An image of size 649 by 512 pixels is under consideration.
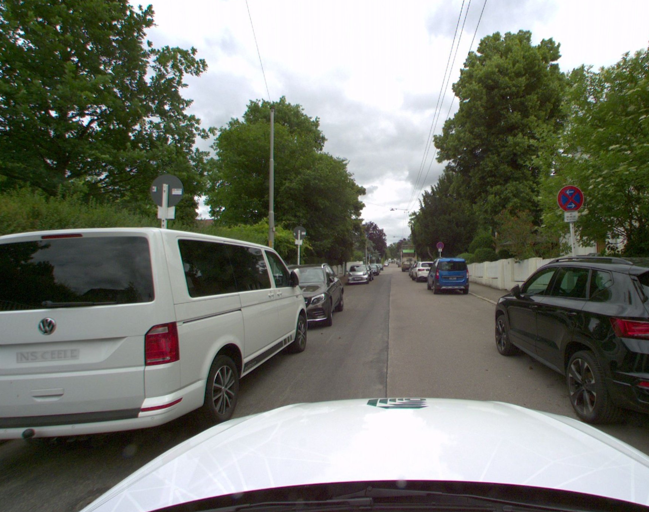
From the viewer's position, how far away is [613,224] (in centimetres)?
787

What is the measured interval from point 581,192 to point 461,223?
34.5 m

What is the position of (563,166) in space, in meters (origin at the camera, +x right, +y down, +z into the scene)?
(5.99, -2.23, 8.15)

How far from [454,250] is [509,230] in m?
26.3

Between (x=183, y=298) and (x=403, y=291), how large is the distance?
1680 cm

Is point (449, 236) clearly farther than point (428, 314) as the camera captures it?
Yes

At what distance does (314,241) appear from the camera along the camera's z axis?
24124 millimetres

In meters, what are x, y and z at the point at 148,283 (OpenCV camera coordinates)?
(-1.40, 0.23, 3.28)

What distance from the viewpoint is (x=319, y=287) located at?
372 inches

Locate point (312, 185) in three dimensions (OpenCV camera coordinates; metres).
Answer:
(-0.50, -3.91, 20.86)

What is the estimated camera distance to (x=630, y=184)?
697cm

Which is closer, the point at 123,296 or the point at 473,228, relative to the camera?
the point at 123,296

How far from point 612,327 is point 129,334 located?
13.1 ft

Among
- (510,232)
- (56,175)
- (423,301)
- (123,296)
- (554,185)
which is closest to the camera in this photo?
(123,296)

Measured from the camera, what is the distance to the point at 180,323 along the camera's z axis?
331cm

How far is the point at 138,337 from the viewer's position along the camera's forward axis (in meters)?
3.19

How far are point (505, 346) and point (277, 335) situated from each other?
3.63 metres

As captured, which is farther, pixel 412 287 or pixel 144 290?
pixel 412 287

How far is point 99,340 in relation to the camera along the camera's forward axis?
3.25 metres

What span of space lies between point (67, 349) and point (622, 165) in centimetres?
886

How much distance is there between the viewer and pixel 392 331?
7.89 m

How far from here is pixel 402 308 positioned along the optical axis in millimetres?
11979

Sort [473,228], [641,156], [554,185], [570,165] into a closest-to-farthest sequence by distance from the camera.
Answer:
[641,156], [570,165], [554,185], [473,228]
